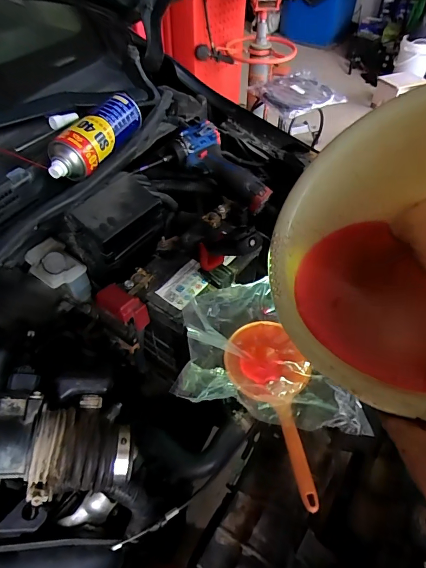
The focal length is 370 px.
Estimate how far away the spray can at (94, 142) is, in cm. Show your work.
Edge pixels: (50, 176), (133, 100)
Real size ≈ 17.0 cm
Size in the image = √((133 − 50)² + (176 − 100)²) = 113 px
Depth = focal length × real size / size in the image = 370 × 17.0 / 113 = 55.7 cm
